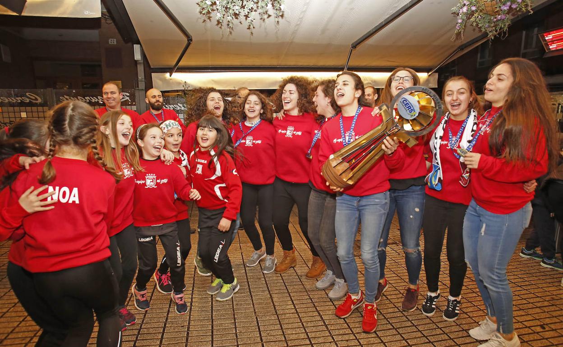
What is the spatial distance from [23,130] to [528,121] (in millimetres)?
3302

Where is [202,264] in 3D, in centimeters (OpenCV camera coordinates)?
(-85, 98, 347)

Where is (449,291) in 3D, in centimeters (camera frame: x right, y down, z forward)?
(152, 107, 294)

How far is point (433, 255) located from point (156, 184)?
2352mm

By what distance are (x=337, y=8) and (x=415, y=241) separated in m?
4.16

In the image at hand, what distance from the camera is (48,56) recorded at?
758cm

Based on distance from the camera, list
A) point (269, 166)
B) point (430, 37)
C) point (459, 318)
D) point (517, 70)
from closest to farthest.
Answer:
point (517, 70) → point (459, 318) → point (269, 166) → point (430, 37)

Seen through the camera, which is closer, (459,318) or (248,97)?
(459,318)

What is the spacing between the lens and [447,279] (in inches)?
131

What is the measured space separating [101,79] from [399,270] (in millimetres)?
7922

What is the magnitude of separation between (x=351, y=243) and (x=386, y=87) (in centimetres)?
140

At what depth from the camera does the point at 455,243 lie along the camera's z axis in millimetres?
2527

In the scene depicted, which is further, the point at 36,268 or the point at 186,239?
the point at 186,239

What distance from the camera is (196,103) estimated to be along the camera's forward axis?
396 cm

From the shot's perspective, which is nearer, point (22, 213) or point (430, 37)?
point (22, 213)

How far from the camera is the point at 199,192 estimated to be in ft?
9.84

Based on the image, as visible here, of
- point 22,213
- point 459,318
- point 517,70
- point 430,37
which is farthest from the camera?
point 430,37

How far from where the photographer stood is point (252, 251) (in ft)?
13.8

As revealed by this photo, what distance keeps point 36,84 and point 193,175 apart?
23.3 ft

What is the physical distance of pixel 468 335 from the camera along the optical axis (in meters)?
2.45

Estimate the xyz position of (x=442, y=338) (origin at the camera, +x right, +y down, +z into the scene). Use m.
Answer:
(1.20, 1.23, 2.42)

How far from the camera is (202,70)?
756cm

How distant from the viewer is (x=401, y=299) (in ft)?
9.75
